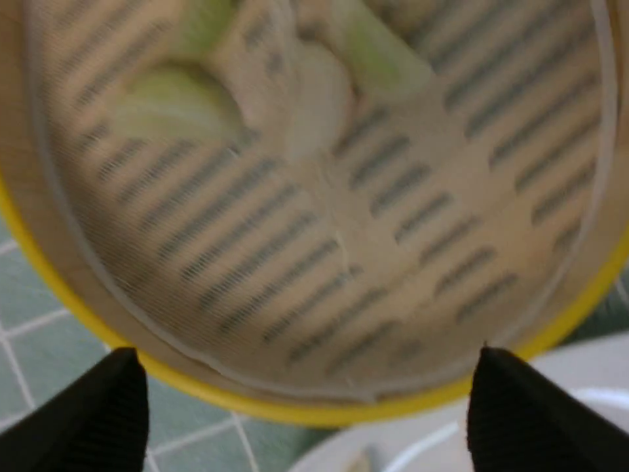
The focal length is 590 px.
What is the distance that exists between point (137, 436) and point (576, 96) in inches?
8.20

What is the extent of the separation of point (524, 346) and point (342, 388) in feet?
0.237

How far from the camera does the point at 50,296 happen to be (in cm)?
28.9

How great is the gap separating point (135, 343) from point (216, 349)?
34mm

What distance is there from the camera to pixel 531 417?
3.65 inches

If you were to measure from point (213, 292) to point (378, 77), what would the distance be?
110mm

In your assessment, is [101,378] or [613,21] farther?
[613,21]

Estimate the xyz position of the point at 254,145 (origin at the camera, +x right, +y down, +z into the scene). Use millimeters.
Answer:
(-25, -37, 243)

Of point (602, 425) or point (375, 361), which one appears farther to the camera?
point (375, 361)

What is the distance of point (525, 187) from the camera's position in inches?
9.47

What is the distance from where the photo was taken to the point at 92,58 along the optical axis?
245 millimetres

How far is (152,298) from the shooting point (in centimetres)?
24.8

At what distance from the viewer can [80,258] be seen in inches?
9.25

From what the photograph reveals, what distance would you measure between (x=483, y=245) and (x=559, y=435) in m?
0.164

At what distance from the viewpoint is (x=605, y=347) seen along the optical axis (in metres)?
0.261

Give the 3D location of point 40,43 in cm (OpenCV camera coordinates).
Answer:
(-11.4, -8.0, 24.6)

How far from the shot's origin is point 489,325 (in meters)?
0.244

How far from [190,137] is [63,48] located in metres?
0.064

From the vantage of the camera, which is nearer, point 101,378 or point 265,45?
point 101,378

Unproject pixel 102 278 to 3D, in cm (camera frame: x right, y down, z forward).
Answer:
(-8.6, 1.7, 23.7)

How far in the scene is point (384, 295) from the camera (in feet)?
0.807
